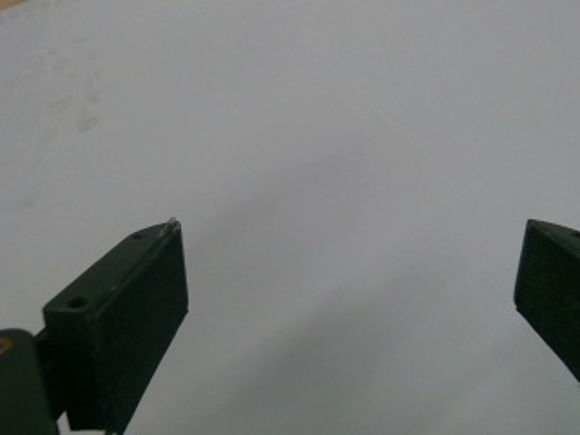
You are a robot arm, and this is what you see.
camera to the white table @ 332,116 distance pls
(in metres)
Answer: Around 0.201 m.
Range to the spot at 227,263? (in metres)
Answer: Around 0.163 m.
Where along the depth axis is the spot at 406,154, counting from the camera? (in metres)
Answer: Around 0.180 m.
